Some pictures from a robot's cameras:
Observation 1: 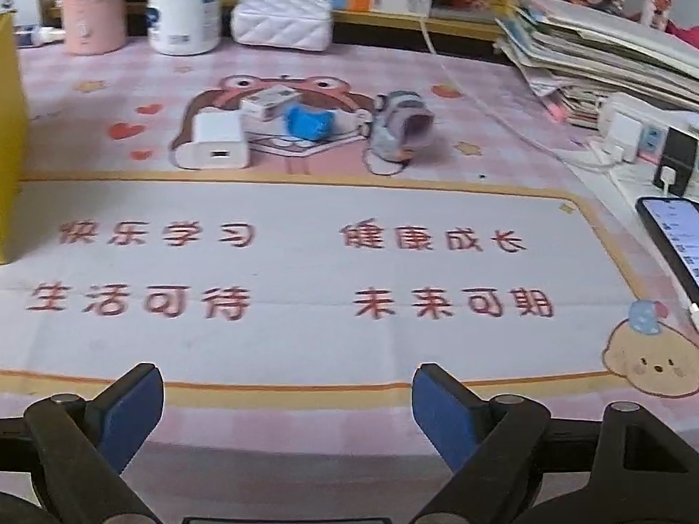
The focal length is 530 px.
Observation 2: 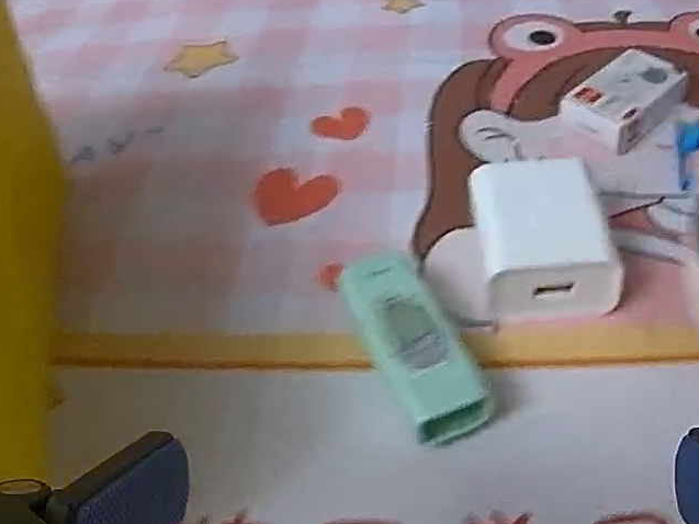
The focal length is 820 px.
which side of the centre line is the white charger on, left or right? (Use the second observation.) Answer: right
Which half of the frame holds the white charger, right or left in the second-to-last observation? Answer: left
